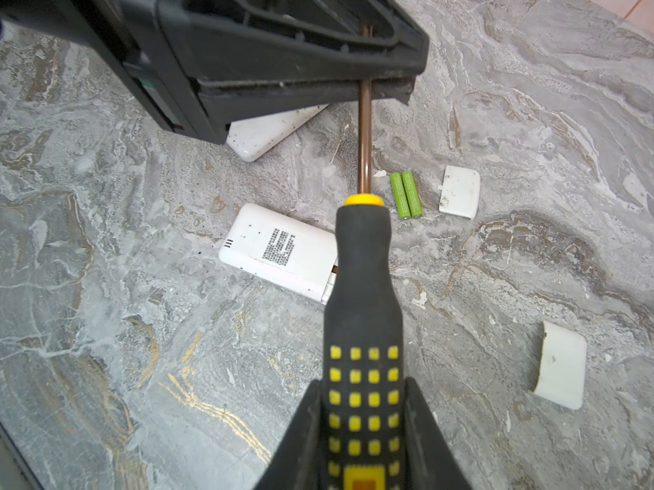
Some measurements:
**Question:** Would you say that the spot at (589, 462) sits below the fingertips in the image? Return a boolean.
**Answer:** True

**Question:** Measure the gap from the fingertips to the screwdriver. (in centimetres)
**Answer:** 3.8

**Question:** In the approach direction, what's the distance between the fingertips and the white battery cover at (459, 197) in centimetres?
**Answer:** 18.7

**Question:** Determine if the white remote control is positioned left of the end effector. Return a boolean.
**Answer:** True

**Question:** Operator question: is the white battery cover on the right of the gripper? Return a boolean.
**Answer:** True

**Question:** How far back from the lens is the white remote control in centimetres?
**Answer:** 23.1

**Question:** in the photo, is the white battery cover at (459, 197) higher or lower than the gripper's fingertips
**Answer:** Higher

